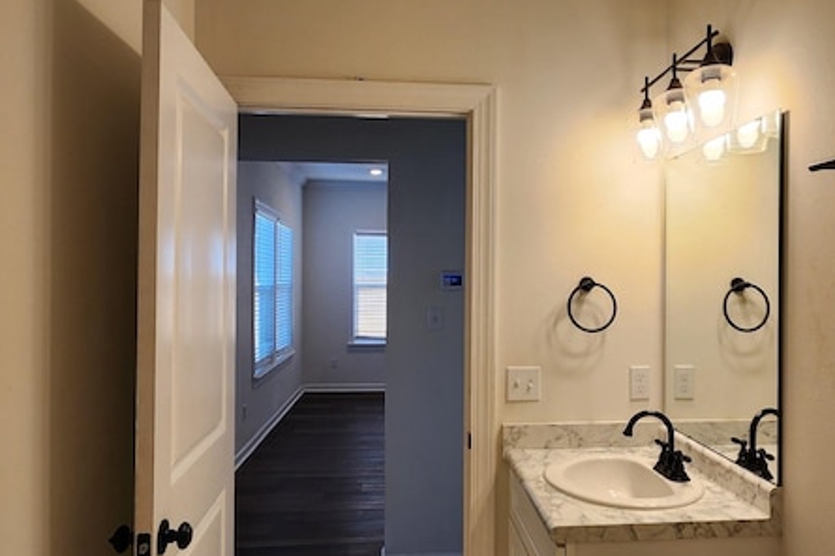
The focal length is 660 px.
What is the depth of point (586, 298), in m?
2.197
